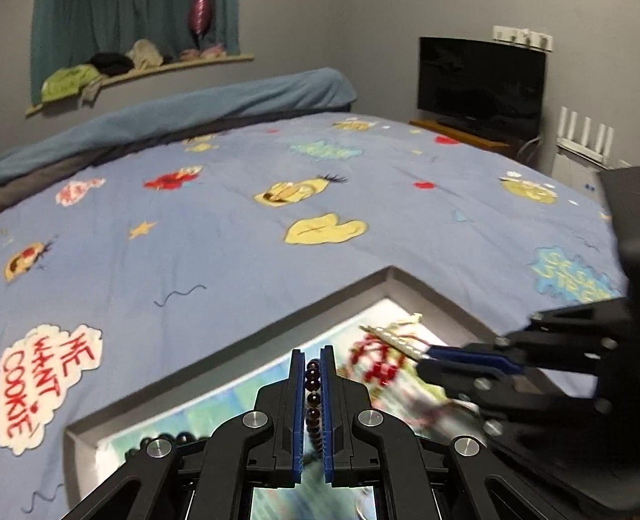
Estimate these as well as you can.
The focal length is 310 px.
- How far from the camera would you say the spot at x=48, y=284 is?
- 30 centimeters.
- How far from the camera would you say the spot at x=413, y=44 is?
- 146 centimeters.
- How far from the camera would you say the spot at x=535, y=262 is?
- 32 centimeters.
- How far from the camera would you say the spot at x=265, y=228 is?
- 39 centimeters.
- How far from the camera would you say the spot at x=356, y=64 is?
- 193 centimeters.
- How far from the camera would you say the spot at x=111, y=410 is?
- 16 centimeters.
